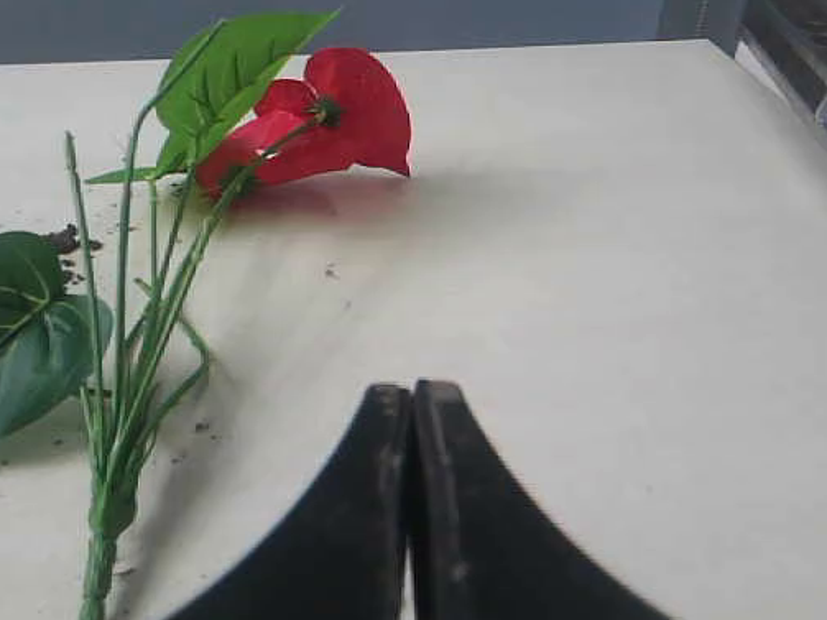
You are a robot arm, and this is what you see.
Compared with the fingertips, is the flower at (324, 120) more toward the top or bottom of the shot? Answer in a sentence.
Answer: The flower at (324, 120) is closer to the top edge than the fingertips.
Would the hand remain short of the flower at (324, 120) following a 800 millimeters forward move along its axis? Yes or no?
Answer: no
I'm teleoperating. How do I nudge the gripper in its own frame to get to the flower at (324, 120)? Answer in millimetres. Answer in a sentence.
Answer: It's 49 millimeters left, 36 millimeters down and 365 millimeters forward in the gripper's frame.
